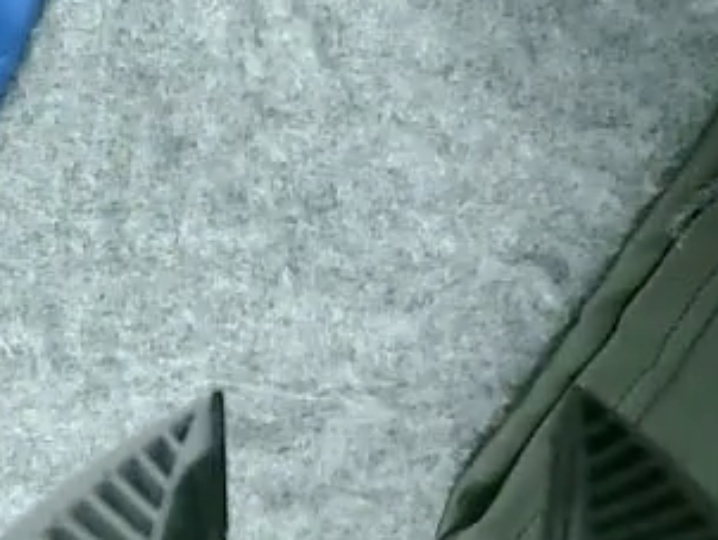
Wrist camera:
Q1. How far away does the surface at [212, 93] sit from the point where this was shot?
(A) 20.7 cm
(B) 35.1 cm
A1. A

Q2. Checking: how far is the surface at [317, 241] from my camera right now?
(A) 21.8 cm
(B) 35.2 cm
A2. A

Q3. Compute the norm of the vector from the surface at [317, 241] to the surface at [212, 93].
(A) 3.6 cm
(B) 6.8 cm
A3. A

Q4. Find the depth of the surface at [124, 86].
(A) 20.5 cm
(B) 42.9 cm
(C) 29.7 cm
(D) 14.2 cm
A4. A

Q5. How far away does the surface at [291, 262] sit from the point where this was shot?
(A) 36.5 cm
(B) 21.8 cm
A5. B

Q6. Tell me how far into the scene the surface at [215, 298] sits, measured from the camera.
(A) 10.1 cm
(B) 21.7 cm
(C) 4.7 cm
(D) 2.2 cm
A6. B

